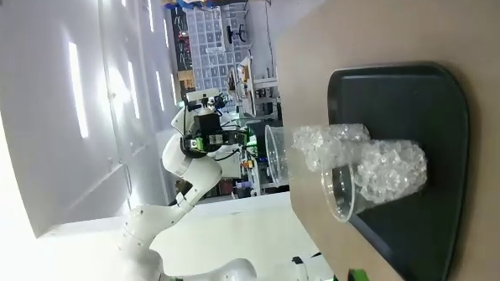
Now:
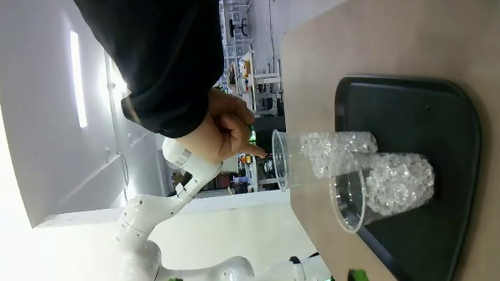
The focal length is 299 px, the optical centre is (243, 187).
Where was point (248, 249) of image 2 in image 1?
[251, 251]
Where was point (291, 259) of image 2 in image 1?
[293, 259]
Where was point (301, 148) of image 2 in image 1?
[293, 143]
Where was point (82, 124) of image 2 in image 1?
[83, 134]
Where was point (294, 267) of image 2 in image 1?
[296, 267]
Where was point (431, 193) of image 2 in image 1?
[424, 178]
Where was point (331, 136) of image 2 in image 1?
[323, 129]
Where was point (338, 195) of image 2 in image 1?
[330, 185]
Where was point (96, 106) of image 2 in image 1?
[96, 116]
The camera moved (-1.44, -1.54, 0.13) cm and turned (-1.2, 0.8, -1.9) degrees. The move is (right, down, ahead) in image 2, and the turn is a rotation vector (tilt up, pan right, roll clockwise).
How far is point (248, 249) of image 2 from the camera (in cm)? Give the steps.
Same point in image 1: (251, 251)
Lens distortion: small
With the camera's turn undone = (251, 251) rotated by (1.2, -0.8, 1.9) degrees = (245, 245)
Parallax in y = 245 - 249 = -4 px, too small to triangulate
Estimated depth ~ 201.5 cm
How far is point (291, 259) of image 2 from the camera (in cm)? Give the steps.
Same point in image 1: (293, 259)
Lens distortion: small
With the camera's turn undone = (293, 259) rotated by (1.2, -0.8, 1.9) degrees = (286, 254)
Parallax in x = 286 - 291 = -5 px, too small to triangulate
Estimated depth ~ 95.2 cm
